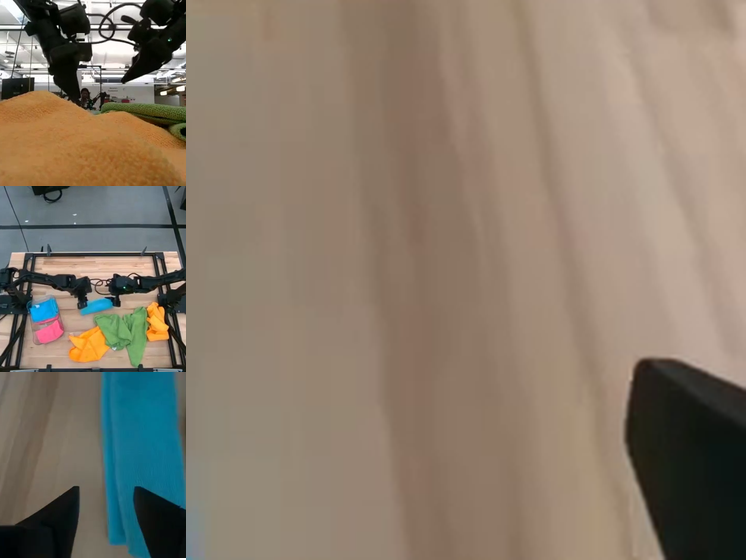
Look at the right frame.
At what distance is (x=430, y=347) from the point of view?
0.769 feet

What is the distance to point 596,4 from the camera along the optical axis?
0.982 feet

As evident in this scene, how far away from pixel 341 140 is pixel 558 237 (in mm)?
58

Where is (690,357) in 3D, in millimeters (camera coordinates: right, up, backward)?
(51, -18, -256)

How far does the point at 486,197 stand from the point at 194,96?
0.250 ft

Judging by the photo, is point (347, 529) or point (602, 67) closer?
point (347, 529)

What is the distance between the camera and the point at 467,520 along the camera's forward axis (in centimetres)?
21.9

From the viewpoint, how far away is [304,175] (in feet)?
0.799

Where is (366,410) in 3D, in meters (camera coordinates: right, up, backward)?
(-0.022, -0.028, -0.223)

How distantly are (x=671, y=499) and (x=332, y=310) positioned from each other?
0.134 meters

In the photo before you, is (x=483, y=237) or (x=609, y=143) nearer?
(x=483, y=237)

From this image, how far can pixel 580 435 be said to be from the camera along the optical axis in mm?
238

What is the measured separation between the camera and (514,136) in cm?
26.9

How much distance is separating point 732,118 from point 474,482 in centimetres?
13.2

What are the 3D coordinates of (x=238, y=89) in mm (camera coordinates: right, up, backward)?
(-57, 48, -248)

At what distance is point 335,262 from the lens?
236 mm

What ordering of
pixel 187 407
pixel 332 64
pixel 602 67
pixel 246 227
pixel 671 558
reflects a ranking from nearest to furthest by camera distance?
pixel 671 558
pixel 187 407
pixel 246 227
pixel 332 64
pixel 602 67

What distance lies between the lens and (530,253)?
25.5 cm

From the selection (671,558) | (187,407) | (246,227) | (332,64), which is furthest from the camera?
(332,64)

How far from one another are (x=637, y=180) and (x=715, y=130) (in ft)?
0.104

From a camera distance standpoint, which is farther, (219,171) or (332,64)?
(332,64)

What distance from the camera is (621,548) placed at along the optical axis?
8.99 inches
